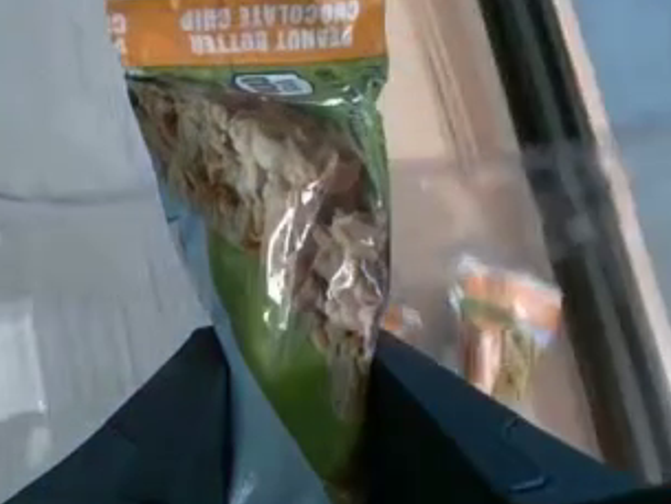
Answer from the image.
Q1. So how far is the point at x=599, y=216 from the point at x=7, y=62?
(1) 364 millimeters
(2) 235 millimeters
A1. (2)

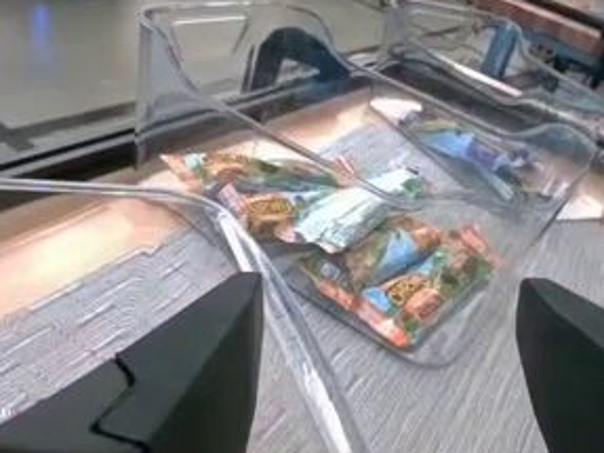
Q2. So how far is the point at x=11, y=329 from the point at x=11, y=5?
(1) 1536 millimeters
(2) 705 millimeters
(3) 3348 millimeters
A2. (3)

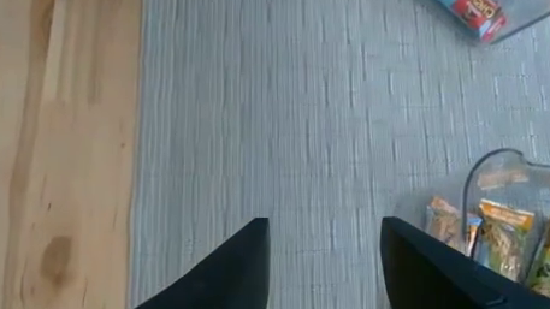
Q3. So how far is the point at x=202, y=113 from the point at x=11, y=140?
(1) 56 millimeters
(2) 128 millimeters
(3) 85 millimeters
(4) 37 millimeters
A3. (2)

